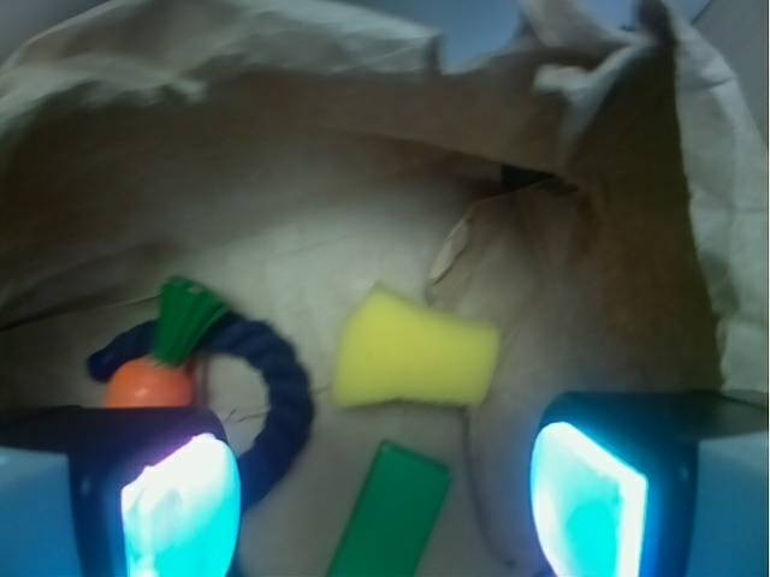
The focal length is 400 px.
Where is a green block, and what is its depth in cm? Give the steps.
Location: (391, 522)
Edges: (355, 507), (428, 537)
Apparent span = √((428 - 355)² + (537 - 507)²) = 79 px
Physical span ≈ 3.0 cm
Depth = focal length · physical span / apparent span = 400 · 3.0 / 79 = 15.2 cm
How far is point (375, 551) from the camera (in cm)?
14.3
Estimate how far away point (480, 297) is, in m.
0.17
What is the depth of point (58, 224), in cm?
13.4
